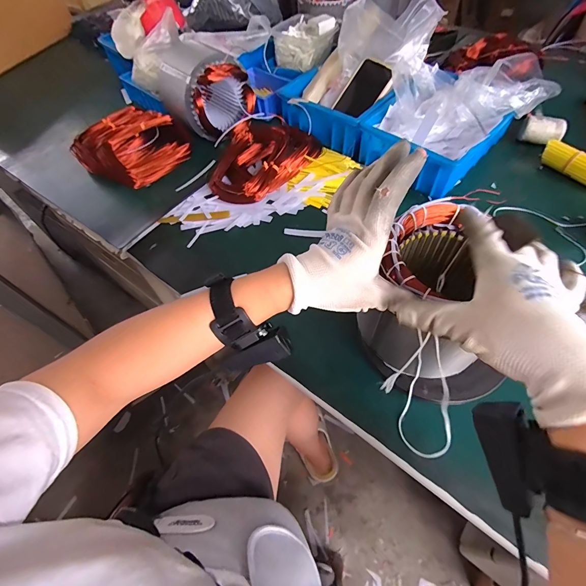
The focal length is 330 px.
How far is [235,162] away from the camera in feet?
2.133

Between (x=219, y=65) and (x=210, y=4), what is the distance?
1.067 feet

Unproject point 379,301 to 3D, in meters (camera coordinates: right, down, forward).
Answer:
(0.075, 0.008, 0.287)

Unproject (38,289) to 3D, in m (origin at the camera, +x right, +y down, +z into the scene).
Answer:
(-1.193, -0.016, 1.548)

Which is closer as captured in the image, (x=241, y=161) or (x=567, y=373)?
(x=567, y=373)

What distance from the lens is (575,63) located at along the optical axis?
82.5 centimetres

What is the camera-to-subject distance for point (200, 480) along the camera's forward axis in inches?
21.03

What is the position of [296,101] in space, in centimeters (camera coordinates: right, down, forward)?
(0.7, -38.8, 66.7)

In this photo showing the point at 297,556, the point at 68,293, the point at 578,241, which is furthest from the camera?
the point at 68,293

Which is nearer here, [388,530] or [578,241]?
[578,241]

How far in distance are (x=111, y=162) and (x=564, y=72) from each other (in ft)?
3.575

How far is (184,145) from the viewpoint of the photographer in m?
0.683

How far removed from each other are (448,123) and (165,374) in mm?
641

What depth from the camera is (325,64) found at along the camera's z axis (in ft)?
2.409

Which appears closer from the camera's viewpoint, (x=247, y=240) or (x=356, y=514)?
(x=247, y=240)

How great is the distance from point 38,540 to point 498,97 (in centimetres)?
81.2

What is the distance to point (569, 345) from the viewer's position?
0.185 m

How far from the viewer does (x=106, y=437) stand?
1.152 meters

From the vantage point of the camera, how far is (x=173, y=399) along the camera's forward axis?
1.222m

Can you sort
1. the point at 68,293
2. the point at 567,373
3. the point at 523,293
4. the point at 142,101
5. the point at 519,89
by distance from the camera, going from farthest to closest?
the point at 68,293
the point at 142,101
the point at 519,89
the point at 523,293
the point at 567,373

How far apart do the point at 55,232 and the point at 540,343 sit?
1.650 metres

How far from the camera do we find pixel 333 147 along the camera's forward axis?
688 millimetres

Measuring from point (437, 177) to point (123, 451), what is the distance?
4.064ft
